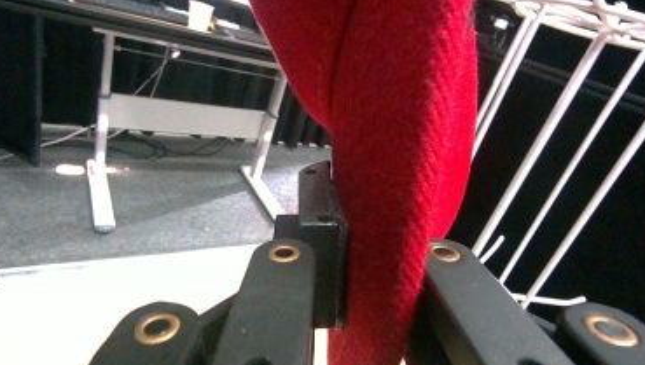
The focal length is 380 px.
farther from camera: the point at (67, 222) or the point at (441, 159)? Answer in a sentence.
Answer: Of the point at (67, 222) and the point at (441, 159), the camera is farther from the point at (67, 222).
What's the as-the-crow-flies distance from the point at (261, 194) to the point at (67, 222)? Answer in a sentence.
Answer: From the point at (261, 194) to the point at (67, 222) it is 79 cm.
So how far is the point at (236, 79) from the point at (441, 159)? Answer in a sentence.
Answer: The Euclidean distance from the point at (236, 79) to the point at (441, 159) measures 190 cm.
